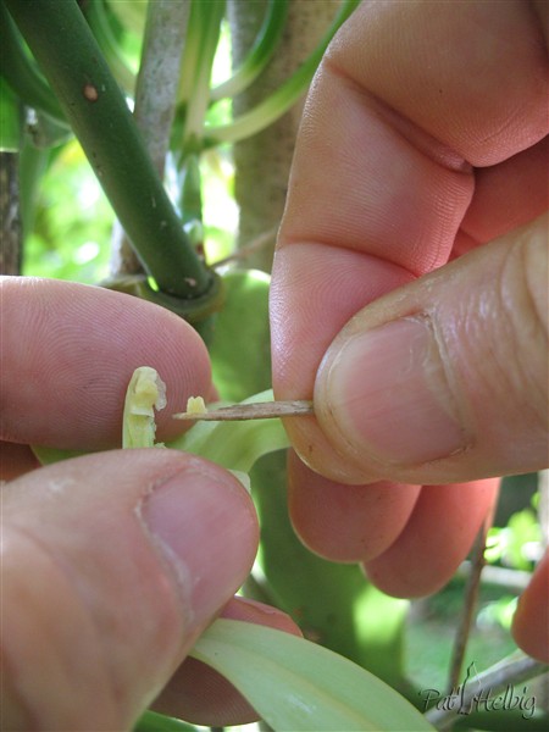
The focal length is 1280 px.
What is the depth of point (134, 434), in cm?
16.2
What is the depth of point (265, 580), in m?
0.214
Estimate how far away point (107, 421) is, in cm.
18.0
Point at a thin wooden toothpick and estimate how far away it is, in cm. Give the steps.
Position in the image: (253, 411)
Edges: (173, 417), (311, 406)
Span in pixels = √((311 - 173)² + (417 - 406)²) = 138 px
Real span ≈ 1.7 cm
Distance from the camera = focal length · real span / span in pixels = 1280 · 1.7 / 138 = 15.8 cm
